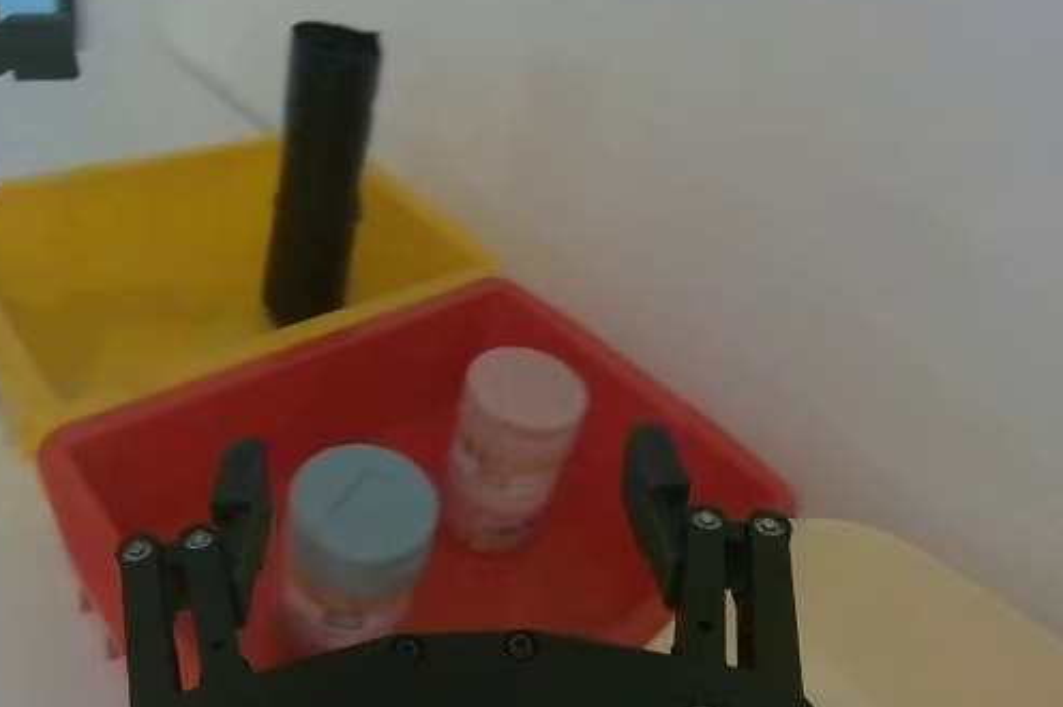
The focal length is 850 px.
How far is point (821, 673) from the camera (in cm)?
33.6
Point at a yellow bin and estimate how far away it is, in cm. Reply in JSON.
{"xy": [101, 283], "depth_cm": 46.8}
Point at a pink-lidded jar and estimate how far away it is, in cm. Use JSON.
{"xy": [526, 401], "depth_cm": 33.1}
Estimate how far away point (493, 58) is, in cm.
48.1
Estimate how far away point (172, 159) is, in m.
0.47
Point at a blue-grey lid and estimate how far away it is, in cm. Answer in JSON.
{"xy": [363, 504], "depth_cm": 27.5}
